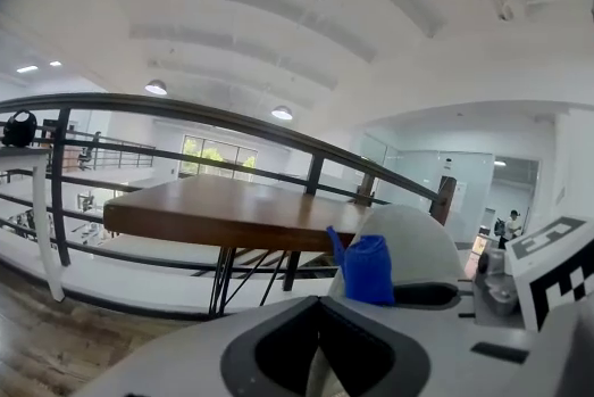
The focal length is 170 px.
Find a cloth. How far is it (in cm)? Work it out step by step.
Position in the image: (369, 270)
Edges: (341, 270), (390, 257)
Size in the image = √((390 − 341)² + (270 − 257)²) = 51 px
True size ≈ 4.4 cm
Distance = focal length × true size / size in the image = 170 × 4.4 / 51 = 14.7 cm
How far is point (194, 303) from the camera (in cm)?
72.2
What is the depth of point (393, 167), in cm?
457.3
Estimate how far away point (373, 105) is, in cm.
274.4
